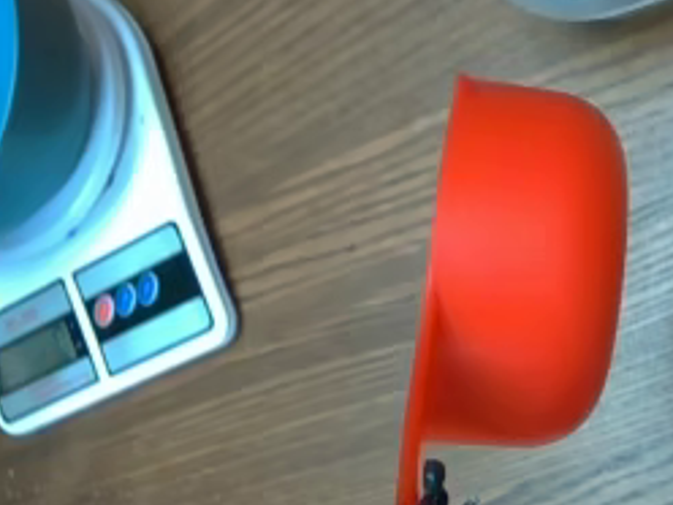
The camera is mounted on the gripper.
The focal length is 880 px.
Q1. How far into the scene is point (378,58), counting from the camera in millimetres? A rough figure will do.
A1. 405 millimetres

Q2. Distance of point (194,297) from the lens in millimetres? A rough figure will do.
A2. 420 millimetres

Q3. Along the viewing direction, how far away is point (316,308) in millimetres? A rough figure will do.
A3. 408 millimetres

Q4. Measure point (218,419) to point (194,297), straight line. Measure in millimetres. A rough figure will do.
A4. 60 millimetres

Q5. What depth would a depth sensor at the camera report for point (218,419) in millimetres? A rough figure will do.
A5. 429 millimetres

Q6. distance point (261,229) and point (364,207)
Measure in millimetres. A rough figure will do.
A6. 55 millimetres

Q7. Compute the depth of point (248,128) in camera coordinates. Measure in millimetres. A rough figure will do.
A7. 435 millimetres

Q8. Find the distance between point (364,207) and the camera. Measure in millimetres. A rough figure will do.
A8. 401 millimetres

